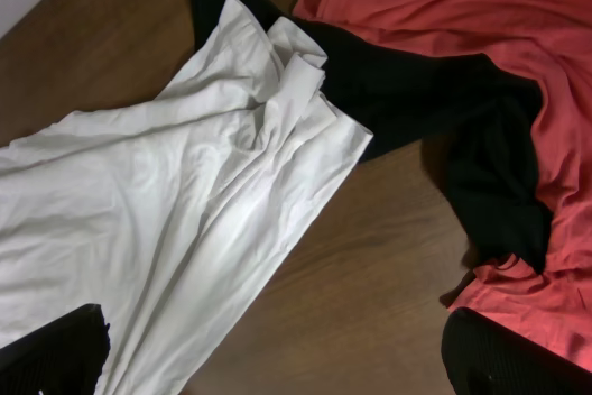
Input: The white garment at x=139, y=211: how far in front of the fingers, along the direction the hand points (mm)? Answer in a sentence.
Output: Measured along the approach axis, the fingertips are short of the white garment at x=139, y=211 by 300 mm.
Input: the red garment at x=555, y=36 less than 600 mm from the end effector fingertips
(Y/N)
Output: Y
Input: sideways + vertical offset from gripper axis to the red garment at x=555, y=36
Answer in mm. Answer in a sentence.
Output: The alignment correction needed for the red garment at x=555, y=36 in gripper coordinates is 212 mm to the right and 65 mm up.
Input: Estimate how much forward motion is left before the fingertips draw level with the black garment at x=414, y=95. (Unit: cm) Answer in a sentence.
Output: The fingertips would draw level with the black garment at x=414, y=95 after a forward move of 25.7 cm.
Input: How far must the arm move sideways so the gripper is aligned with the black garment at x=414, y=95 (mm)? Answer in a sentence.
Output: The arm's lateral step to align the jaws with the black garment at x=414, y=95 is 122 mm to the right.
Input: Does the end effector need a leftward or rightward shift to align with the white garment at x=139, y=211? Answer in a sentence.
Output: The lateral correction needed for the white garment at x=139, y=211 is to the left.
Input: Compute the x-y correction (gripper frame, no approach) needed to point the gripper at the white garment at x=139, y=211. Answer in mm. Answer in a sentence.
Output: To line the gripper up with the white garment at x=139, y=211 in its own frame, it should move 159 mm to the left and 124 mm down.
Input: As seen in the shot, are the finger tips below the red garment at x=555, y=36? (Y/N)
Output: Y.
